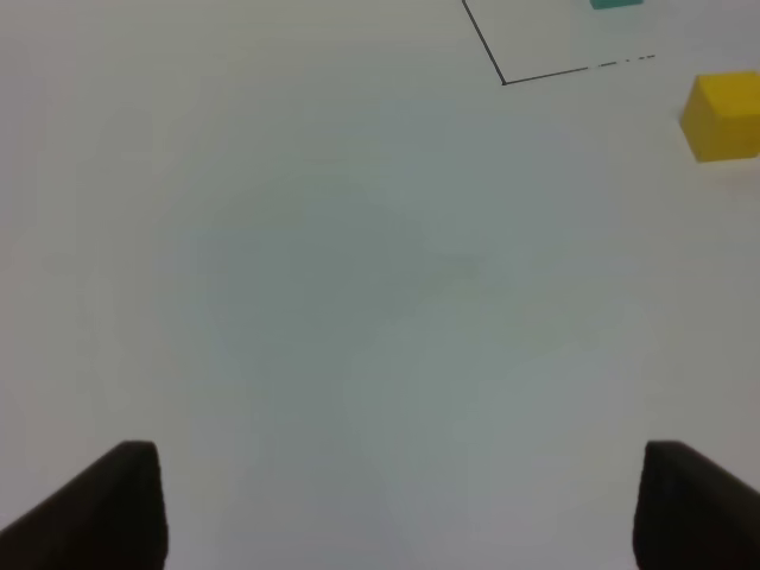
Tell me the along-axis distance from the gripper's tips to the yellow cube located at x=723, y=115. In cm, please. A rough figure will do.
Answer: 37
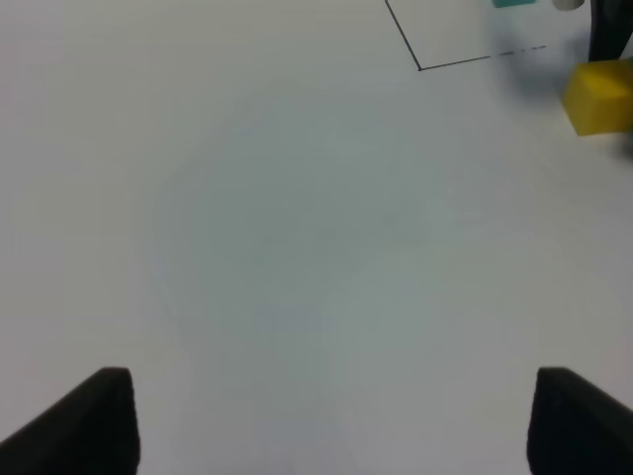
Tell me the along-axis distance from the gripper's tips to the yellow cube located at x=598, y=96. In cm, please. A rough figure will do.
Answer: 37
